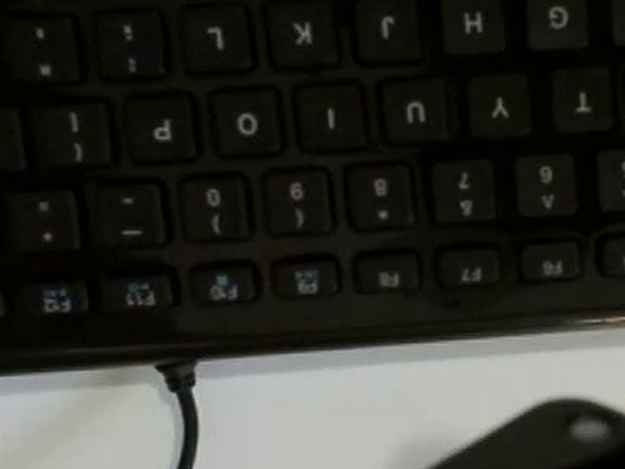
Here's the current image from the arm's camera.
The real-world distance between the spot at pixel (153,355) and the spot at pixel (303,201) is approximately 5.3 cm.
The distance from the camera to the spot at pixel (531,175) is 25.7 cm.
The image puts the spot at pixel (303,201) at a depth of 26.6 cm.
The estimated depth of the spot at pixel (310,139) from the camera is 26.3 cm.
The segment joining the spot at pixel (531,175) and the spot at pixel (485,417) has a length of 7.6 cm.
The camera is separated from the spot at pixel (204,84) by 26.7 cm.
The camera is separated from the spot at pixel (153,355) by 28.2 cm.
